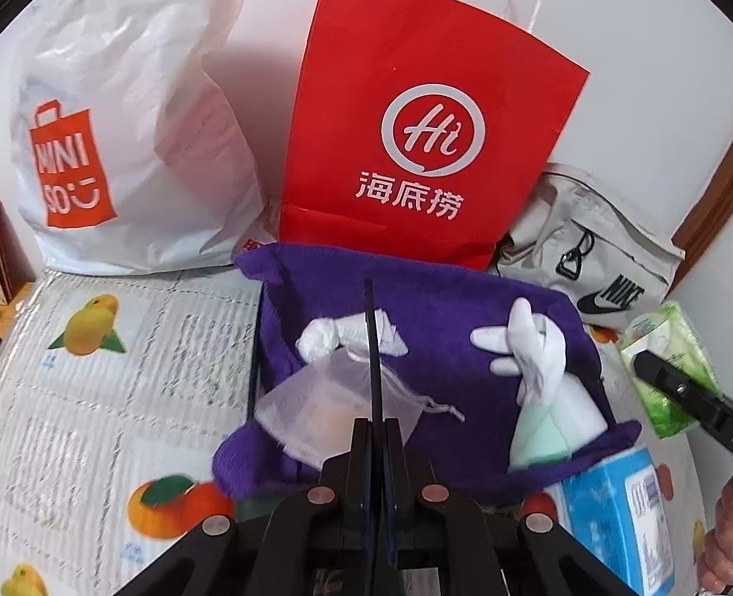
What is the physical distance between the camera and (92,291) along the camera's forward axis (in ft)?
0.773

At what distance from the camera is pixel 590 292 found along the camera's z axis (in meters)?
0.352

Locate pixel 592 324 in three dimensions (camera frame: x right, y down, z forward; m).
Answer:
(0.331, 0.029, 0.411)

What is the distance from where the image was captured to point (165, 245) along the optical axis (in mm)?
235

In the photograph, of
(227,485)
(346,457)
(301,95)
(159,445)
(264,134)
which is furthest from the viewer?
(264,134)

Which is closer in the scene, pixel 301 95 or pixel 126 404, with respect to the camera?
pixel 126 404

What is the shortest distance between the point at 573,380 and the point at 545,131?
231 millimetres

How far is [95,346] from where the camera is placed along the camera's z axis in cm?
20.4

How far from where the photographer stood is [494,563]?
4.5cm

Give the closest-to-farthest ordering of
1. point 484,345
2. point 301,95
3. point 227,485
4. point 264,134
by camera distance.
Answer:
point 227,485 → point 301,95 → point 484,345 → point 264,134

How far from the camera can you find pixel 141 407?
0.616 ft

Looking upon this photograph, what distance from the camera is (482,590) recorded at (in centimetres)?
3.9

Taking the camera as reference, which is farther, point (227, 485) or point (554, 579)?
point (227, 485)

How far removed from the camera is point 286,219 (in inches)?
12.27

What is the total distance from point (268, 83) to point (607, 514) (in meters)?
0.507

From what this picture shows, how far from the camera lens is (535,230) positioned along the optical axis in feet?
1.143

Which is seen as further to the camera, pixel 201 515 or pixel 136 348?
pixel 136 348

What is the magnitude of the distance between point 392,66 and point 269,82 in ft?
0.535

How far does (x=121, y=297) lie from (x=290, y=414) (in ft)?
0.640

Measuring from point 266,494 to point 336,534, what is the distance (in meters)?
0.093

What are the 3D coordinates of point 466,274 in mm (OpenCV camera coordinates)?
(100, -25, 326)

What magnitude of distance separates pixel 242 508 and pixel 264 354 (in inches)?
4.49

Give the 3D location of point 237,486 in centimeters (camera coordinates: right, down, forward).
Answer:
(-7.0, 9.7, 14.8)
